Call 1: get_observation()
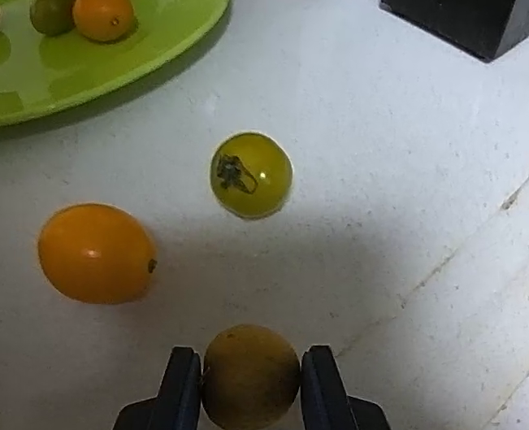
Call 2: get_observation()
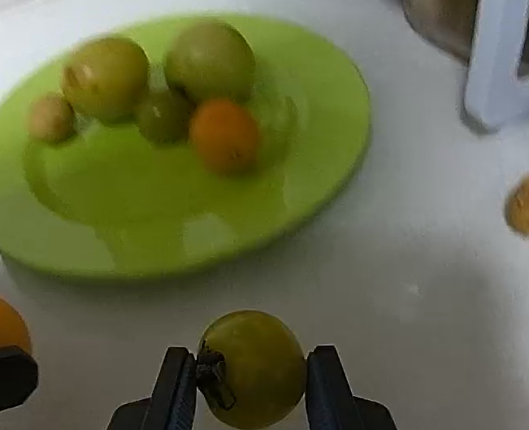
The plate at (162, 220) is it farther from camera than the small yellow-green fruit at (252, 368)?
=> yes
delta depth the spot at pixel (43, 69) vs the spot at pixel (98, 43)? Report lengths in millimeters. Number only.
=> 55
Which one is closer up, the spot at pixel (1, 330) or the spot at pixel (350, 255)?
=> spot at pixel (1, 330)
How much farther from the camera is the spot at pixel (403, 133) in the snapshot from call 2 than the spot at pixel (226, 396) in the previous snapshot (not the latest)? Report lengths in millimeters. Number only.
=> 150
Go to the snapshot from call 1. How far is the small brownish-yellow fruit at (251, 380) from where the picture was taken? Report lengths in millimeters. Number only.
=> 108
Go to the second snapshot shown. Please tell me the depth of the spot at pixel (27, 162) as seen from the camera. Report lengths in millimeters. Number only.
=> 253
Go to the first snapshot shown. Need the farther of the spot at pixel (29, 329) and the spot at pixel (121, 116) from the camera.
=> spot at pixel (121, 116)
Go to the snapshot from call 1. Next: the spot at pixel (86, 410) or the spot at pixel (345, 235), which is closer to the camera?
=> spot at pixel (86, 410)
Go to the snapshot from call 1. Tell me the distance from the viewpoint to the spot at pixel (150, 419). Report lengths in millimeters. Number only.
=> 84
